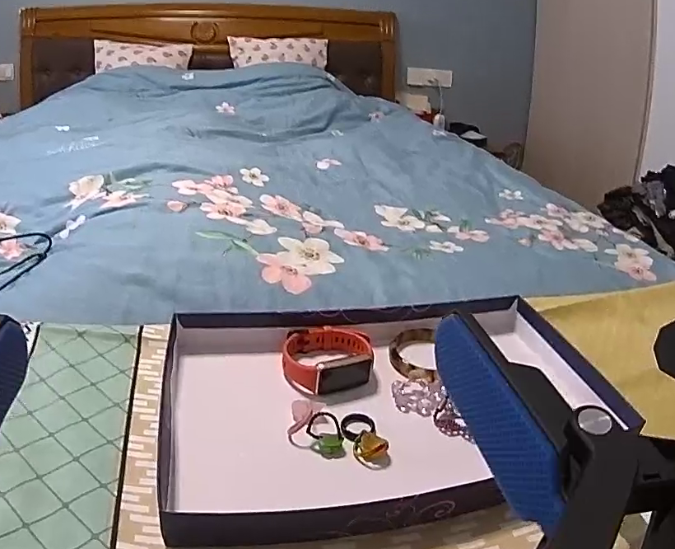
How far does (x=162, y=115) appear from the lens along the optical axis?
1.402 metres

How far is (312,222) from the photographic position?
82.2cm

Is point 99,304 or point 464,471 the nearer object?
point 464,471

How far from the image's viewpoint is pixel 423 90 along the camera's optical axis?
244.5 centimetres

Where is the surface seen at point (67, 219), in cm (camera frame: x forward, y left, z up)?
(72.9, 42.9, 7.7)

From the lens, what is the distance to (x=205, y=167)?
0.945 m

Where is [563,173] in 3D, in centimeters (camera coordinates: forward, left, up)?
(238.3, -117.4, 45.0)

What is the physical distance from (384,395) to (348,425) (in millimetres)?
41

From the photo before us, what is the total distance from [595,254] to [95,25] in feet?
7.067

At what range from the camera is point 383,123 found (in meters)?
1.743

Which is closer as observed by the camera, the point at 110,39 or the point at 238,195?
the point at 238,195

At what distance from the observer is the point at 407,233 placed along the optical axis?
0.896 metres

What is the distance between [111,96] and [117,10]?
0.608 meters

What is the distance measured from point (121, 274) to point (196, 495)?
0.372 m

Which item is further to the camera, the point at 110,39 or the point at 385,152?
the point at 110,39

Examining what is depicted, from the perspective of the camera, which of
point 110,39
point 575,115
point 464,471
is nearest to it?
point 464,471

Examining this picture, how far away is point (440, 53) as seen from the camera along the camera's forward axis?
7.817 ft

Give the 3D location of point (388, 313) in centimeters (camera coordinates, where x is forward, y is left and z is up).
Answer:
(41.0, -4.2, -3.2)

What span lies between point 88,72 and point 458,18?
185.1 cm

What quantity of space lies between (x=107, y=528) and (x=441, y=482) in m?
0.186

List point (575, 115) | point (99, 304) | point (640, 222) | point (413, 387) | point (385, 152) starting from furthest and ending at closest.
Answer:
1. point (575, 115)
2. point (640, 222)
3. point (385, 152)
4. point (99, 304)
5. point (413, 387)

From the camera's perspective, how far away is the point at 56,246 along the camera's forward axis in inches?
24.63

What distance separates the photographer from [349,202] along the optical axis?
1.023 m
